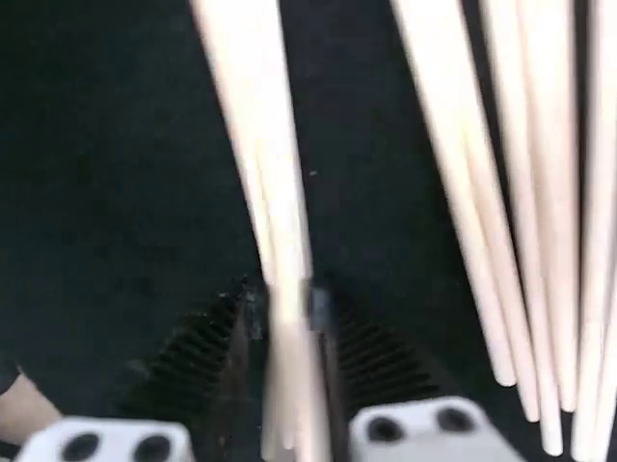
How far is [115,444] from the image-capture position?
71 mm

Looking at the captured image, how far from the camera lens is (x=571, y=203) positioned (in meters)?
0.108

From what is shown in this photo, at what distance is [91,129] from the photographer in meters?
0.103

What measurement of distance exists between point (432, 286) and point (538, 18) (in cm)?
6.9

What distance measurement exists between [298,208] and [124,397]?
2.20 inches

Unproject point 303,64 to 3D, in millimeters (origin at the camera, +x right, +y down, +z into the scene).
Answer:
(0, -35, 95)

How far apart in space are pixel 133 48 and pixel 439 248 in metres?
0.088

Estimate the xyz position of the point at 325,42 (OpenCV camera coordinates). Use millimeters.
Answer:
(5, -39, 93)

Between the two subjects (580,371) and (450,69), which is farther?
(580,371)

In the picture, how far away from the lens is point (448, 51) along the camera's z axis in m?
0.092

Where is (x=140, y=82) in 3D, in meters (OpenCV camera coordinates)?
(-0.036, -0.032, 0.098)

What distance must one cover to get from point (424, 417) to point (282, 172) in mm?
60

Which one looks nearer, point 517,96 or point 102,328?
point 517,96

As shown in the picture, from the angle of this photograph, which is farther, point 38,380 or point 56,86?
point 38,380

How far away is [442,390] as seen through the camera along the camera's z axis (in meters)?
0.085

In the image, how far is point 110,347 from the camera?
0.444 ft

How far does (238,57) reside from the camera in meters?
0.092

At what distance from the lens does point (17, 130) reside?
10.3 cm

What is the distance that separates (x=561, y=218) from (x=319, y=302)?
2.52 inches

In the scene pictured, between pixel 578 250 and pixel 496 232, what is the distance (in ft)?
0.082

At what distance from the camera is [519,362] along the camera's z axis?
0.434 feet
